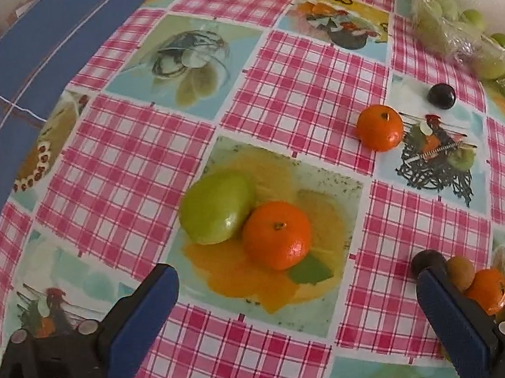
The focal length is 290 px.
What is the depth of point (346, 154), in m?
0.219
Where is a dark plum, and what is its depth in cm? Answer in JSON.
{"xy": [440, 96], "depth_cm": 23.9}
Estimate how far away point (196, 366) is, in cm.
14.6
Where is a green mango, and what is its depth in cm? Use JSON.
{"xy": [216, 206], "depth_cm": 15.6}
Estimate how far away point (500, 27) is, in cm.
32.7
